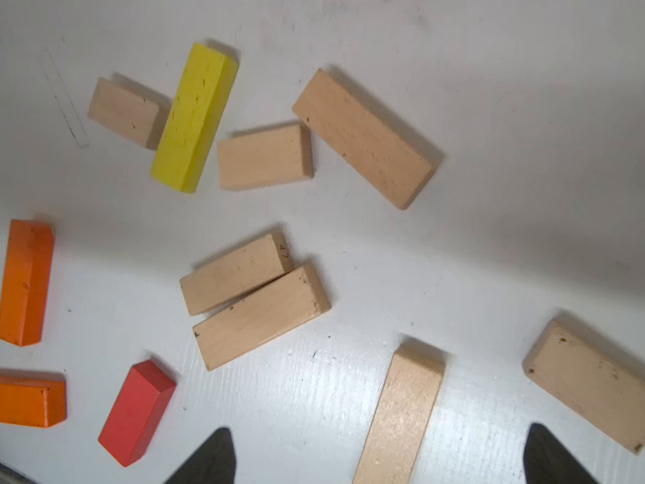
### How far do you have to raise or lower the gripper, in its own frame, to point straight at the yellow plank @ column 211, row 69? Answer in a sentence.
For the arm to point straight at the yellow plank @ column 211, row 69, its up/down shift in the gripper frame is 7.5 cm up.

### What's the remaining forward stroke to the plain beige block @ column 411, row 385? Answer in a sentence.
Only counting the approach direction, the plain beige block @ column 411, row 385 is forward of the fingertip plane by 8.8 cm.

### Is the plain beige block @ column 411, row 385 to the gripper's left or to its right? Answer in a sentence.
For alignment with the plain beige block @ column 411, row 385, the direction of travel is right.

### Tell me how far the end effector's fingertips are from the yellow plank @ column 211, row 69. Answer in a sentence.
The yellow plank @ column 211, row 69 is located 23.8 cm from the end effector's fingertips.

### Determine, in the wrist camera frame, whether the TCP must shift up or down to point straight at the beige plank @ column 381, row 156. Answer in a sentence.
For pointing at the beige plank @ column 381, row 156, the required shift in the wrist image is up.

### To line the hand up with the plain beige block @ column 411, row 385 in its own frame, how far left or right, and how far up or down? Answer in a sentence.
To line the gripper up with the plain beige block @ column 411, row 385 in its own frame, it should move 2.3 cm to the right and 7.0 cm down.

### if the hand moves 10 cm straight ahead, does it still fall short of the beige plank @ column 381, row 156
Yes.

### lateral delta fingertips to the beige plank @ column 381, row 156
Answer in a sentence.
The left/right displacement of the beige plank @ column 381, row 156 relative to the tool tip is 0.7 cm to the right.

